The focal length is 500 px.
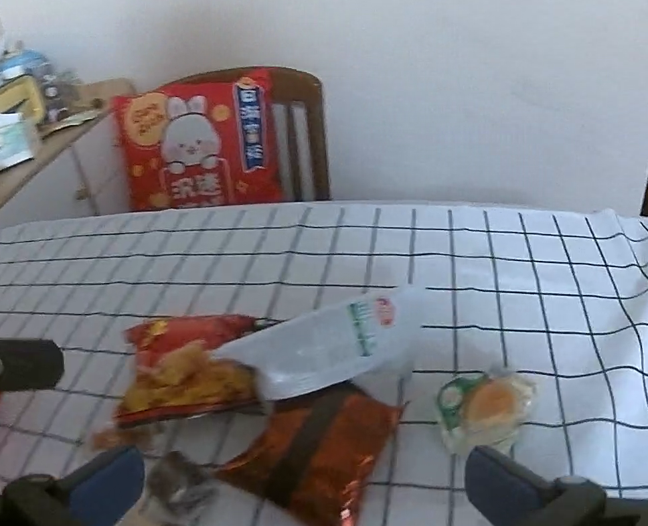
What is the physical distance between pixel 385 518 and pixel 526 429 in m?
0.109

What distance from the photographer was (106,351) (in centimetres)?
39.8

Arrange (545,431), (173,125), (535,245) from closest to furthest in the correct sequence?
(545,431)
(535,245)
(173,125)

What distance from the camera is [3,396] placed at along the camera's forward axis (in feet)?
1.195

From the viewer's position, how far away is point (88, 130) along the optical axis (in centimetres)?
92.8

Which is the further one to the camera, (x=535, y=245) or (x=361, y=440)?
(x=535, y=245)

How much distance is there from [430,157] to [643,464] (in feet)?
3.155

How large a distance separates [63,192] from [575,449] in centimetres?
91.6

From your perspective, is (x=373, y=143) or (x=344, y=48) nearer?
(x=344, y=48)

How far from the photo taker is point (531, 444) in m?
0.277

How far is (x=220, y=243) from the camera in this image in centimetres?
50.9

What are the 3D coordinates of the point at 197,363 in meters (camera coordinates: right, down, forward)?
(-0.080, 0.062, 0.304)

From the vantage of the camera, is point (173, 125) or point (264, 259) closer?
point (264, 259)

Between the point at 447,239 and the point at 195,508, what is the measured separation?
0.332m

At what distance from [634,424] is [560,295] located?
138 millimetres

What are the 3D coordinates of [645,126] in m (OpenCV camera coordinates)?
(0.772, -0.360, 0.997)

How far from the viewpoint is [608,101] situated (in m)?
0.987

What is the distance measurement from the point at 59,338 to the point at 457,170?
966 mm

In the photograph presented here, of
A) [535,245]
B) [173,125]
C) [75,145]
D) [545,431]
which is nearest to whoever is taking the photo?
[545,431]

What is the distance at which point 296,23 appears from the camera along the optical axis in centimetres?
99.9

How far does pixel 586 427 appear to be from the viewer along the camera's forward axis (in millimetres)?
277

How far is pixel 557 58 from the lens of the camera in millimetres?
956

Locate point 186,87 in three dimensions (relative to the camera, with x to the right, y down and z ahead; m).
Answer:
(-0.291, -0.387, 1.008)
